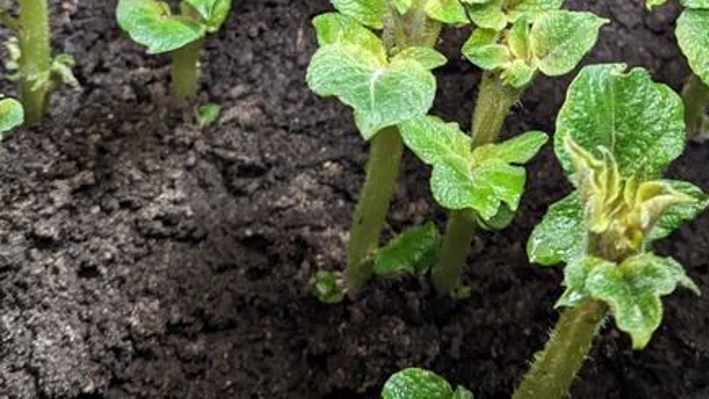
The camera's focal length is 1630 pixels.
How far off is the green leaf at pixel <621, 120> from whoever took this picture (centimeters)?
33.9
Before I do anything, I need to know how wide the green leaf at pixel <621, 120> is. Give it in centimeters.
2.6
